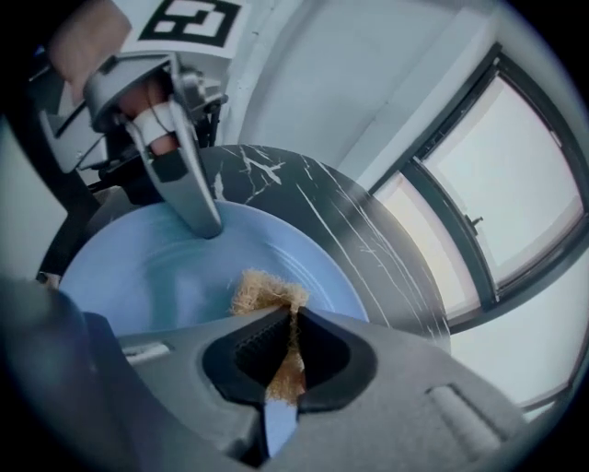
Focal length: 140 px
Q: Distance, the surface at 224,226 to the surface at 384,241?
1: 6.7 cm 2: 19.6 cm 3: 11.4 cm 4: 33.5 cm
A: 4
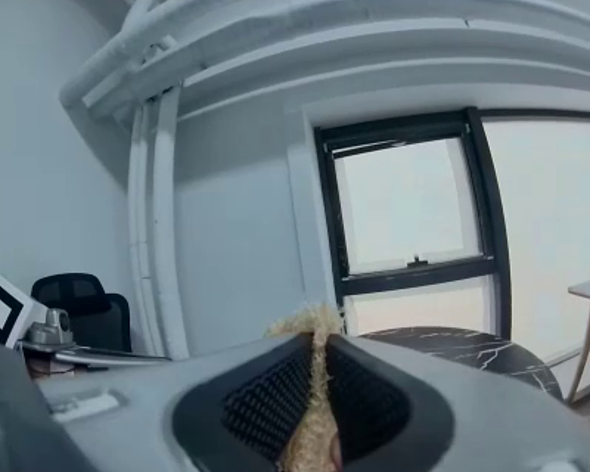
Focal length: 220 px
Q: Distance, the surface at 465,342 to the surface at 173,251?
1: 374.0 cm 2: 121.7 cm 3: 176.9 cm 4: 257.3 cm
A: 2
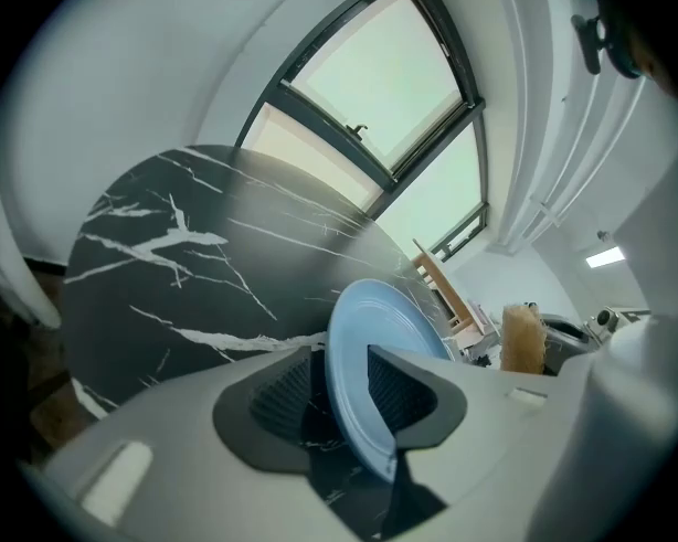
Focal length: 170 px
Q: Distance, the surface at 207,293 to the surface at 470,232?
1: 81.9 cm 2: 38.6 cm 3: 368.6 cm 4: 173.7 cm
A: 3
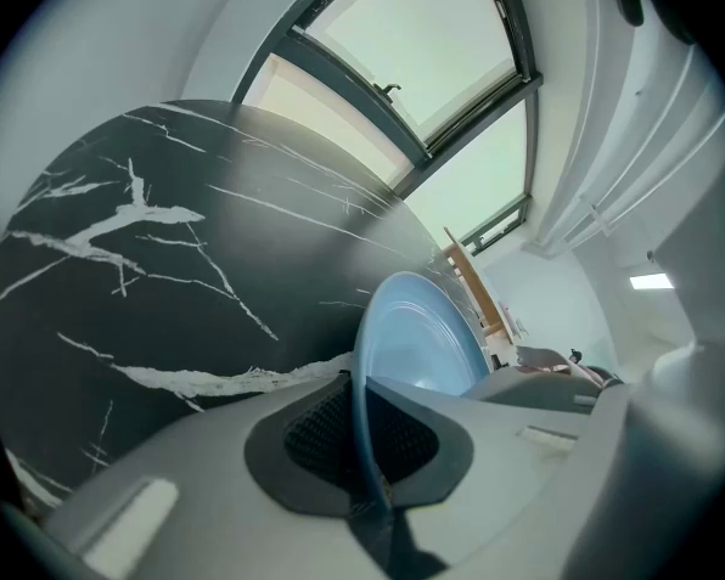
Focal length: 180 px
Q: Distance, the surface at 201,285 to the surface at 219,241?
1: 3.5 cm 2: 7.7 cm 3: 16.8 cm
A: 1
